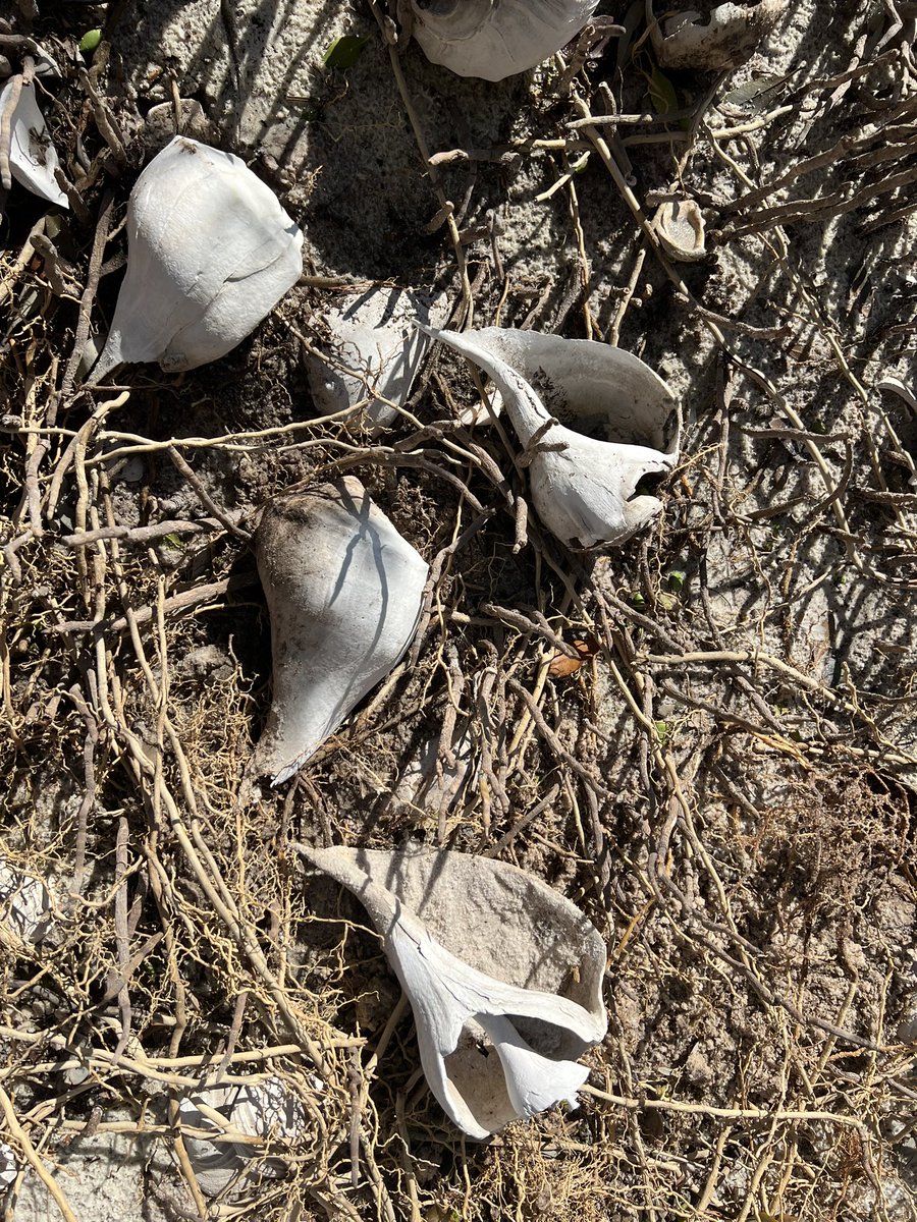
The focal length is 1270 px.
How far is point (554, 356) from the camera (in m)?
0.559
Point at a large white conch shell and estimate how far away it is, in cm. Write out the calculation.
Location: (483, 977)
Opposite edges: (399, 851), (571, 1106)
Apparent size = √((571 − 399)² + (1106 − 851)²) = 308 px
Physical size ≈ 13.2 cm
Depth = focal length × physical size / apparent size = 1270 × 13.2 / 308 = 54.4 cm
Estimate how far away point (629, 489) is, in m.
0.545
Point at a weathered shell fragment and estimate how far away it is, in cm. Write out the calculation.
Location: (330, 612)
Opposite edges: (286, 778), (357, 481)
Apparent size = √((357 − 286)² + (778 − 481)²) = 305 px
Physical size ≈ 12.8 cm
Depth = focal length × physical size / apparent size = 1270 × 12.8 / 305 = 53.3 cm
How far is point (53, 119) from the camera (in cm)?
51.9
